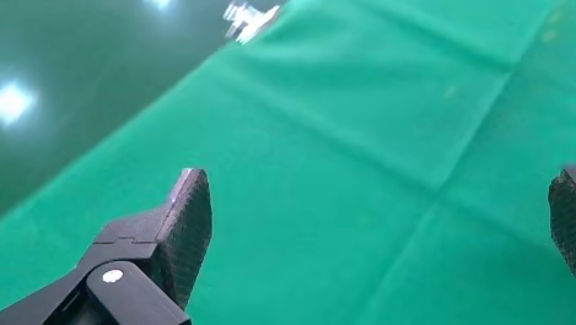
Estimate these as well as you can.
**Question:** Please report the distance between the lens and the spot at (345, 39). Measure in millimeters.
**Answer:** 718 millimeters

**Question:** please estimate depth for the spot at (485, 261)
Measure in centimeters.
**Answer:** 52.7 centimeters

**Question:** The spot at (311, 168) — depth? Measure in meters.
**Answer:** 0.575 meters

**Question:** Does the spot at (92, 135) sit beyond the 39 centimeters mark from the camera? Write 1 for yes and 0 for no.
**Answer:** 1

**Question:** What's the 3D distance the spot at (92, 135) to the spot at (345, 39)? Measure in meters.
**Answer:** 0.340 meters

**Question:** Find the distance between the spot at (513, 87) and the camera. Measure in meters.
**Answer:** 0.697 meters

